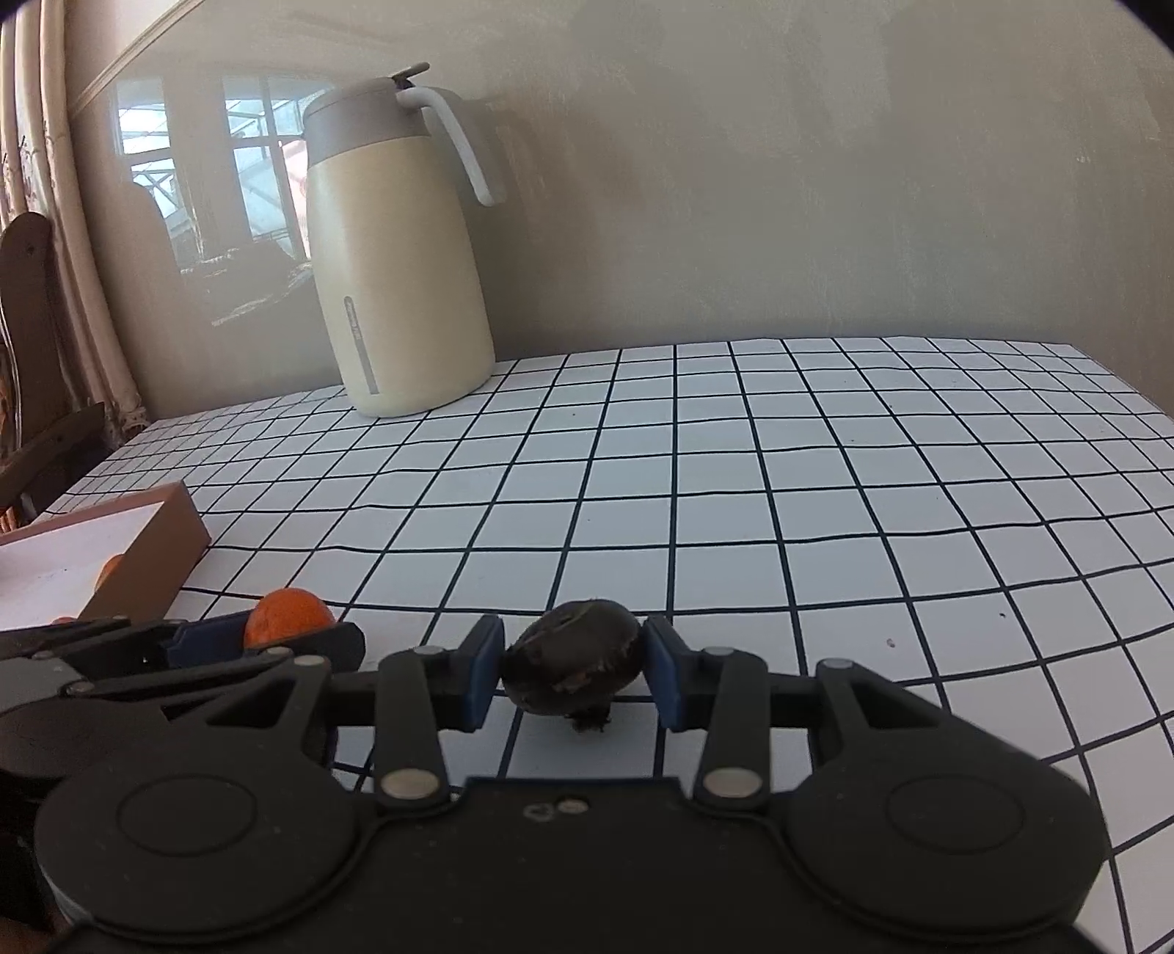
Question: which way does the dark wrinkled fruit @ (580, 654) move in the image to get to the cream thermos jug, up or down?
Answer: up

Question: Is the dark wrinkled fruit @ (580, 654) too wide to fit in the gripper, which opens to 6.5 centimetres? Return a boolean.
Answer: false

Question: Taking the cream thermos jug as the reference, is the small orange fruit @ (287, 614) farther or closer from the camera's point of view?
Answer: closer

Question: which way does the small orange fruit @ (287, 614) move in the image to get to the cream thermos jug, up or down?
Answer: up

Question: The dark wrinkled fruit @ (580, 654) is where the cream thermos jug needs to go. Does it have to move closer to the camera or farther from the camera?
Answer: closer

Question: In which direction, left or right, would the small orange fruit @ (287, 614) need to slide to be horizontally centred in this wrist-camera image?
Answer: right

Question: In the frame, is the dark wrinkled fruit @ (580, 654) to the right or to the left of the small orange fruit @ (287, 614)?
Answer: right

